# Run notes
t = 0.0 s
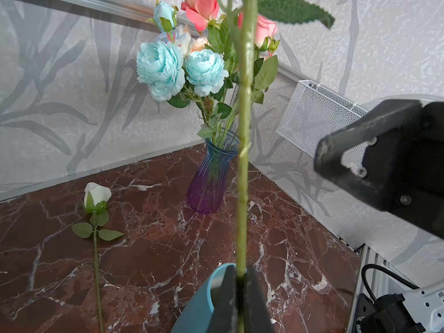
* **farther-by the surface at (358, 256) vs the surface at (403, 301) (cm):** 27.0
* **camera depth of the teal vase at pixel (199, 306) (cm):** 23.8
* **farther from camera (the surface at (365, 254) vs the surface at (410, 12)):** surface at (365, 254)
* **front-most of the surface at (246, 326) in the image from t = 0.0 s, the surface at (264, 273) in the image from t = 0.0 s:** surface at (246, 326) in the image from t = 0.0 s
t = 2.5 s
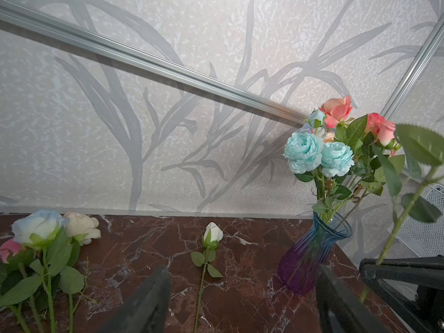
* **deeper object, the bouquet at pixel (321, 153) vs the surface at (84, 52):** surface at (84, 52)
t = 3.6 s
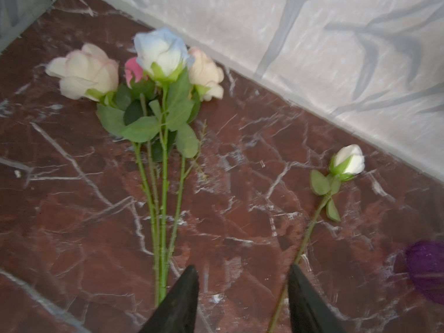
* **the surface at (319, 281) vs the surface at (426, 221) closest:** surface at (319, 281)
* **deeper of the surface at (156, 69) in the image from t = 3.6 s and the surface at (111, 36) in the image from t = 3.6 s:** surface at (111, 36) in the image from t = 3.6 s
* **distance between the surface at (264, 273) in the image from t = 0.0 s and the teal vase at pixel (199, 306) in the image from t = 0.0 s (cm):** 31.5
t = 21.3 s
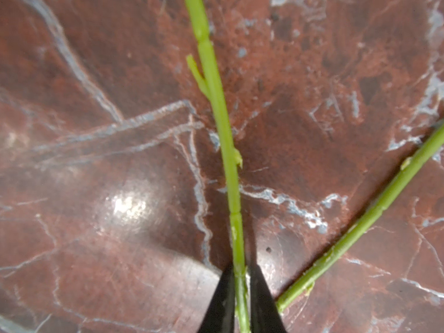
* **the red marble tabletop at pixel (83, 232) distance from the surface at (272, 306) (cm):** 7.9
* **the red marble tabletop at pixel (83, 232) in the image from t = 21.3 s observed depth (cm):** 8.8
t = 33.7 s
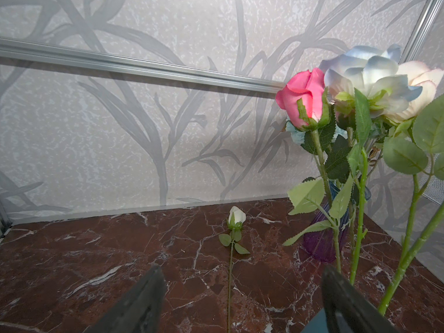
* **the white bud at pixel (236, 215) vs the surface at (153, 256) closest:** surface at (153, 256)
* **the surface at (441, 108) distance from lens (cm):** 17.7
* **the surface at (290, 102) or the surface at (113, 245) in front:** surface at (290, 102)
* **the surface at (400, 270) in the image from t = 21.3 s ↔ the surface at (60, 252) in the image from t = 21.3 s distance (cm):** 16.8
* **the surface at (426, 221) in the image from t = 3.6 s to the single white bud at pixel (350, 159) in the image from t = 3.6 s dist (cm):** 28.6
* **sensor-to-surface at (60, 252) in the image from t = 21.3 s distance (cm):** 9.1
